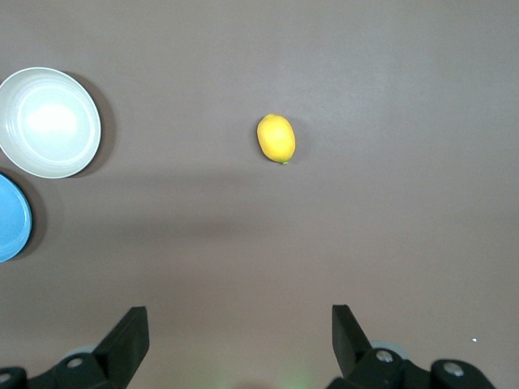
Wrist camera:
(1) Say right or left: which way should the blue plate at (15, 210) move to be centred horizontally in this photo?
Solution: right
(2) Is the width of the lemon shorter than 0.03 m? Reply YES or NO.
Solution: NO
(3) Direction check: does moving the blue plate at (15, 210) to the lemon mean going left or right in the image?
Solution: right
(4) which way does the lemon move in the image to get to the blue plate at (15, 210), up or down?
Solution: down
